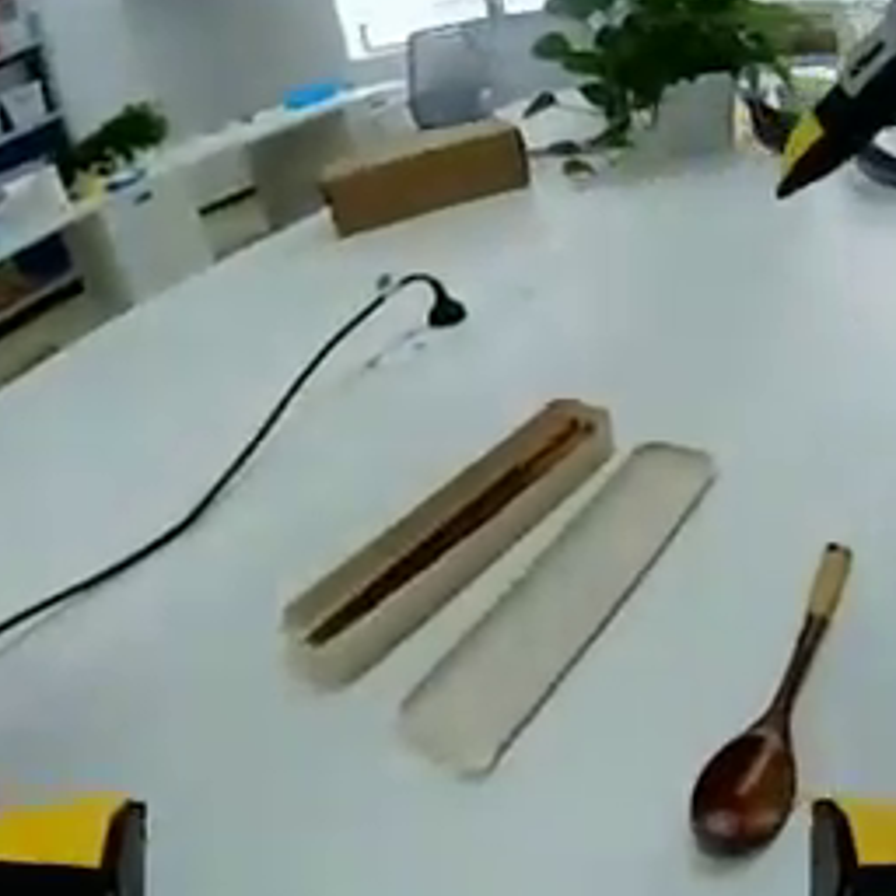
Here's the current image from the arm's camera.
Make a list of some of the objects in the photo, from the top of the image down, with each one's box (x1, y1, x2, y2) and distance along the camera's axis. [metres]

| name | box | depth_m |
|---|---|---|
| green potted plant | [66, 102, 168, 175] | 2.750 |
| brown cardboard box | [322, 122, 528, 238] | 0.995 |
| open rectangular box | [280, 399, 612, 686] | 0.375 |
| brown wooden spoon | [690, 542, 850, 858] | 0.253 |

